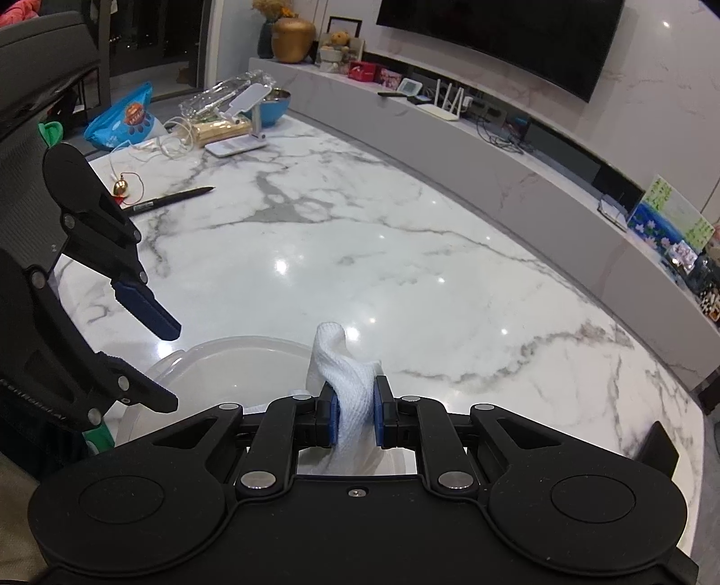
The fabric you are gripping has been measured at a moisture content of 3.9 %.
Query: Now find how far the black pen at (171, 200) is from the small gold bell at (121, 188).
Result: 3.7 inches.
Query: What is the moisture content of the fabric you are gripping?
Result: 3.9 %
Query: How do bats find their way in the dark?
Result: Many bats use echolocation, listening for the echoes of their own calls.
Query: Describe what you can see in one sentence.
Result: A black gripper holds a piece of white fabric above a glossy marble-patterned table, with assorted items at the far end and a long ledge beneath a wall-mounted screen.
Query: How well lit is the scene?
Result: Brightly lit, with reflections on the tabletop.
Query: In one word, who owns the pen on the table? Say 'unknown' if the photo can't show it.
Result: Unknown
